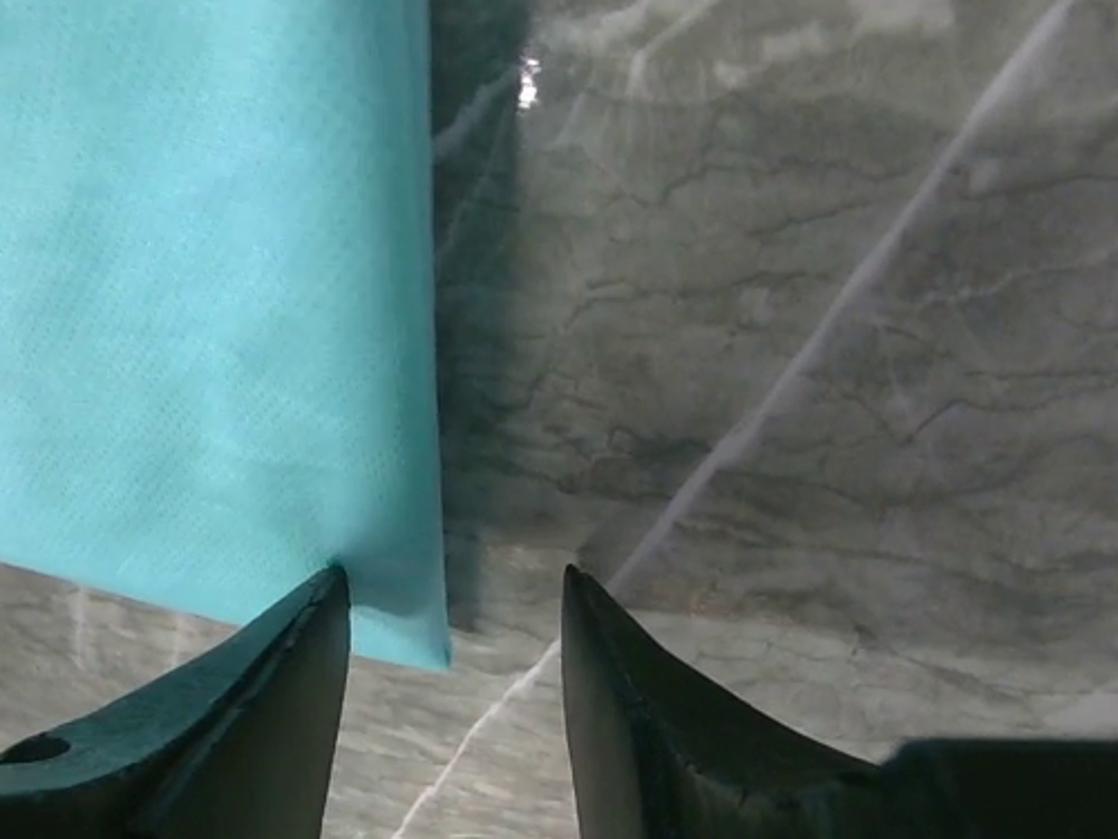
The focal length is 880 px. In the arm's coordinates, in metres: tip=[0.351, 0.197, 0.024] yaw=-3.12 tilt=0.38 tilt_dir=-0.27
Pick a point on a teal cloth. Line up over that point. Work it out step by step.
Teal cloth: at (90, 204)
Going straight down, the gripper lands at: (455, 583)
Error right in the image ≈ -0.045 m
Error up in the image ≈ 0.065 m
Image right, in the arm's axes = (cos(yaw), sin(yaw)) = (cos(-3.12), sin(-3.12)) = (-1.000, -0.022)
Image up, in the arm's axes = (-sin(yaw), cos(yaw)) = (0.022, -1.000)
Move = error right × image right + error up × image up = -0.045 × (-1.000, -0.022) + 0.065 × (0.022, -1.000) = (0.046, -0.064) m
Goal = tip + move = (0.351, 0.197) + (0.046, -0.064) = (0.397, 0.133) m
Distance to move = √(0.046² + (-0.064)²) = 0.079 m
Already lined up (within 0.02 m)? 0.079 ≥ 0.02, so no
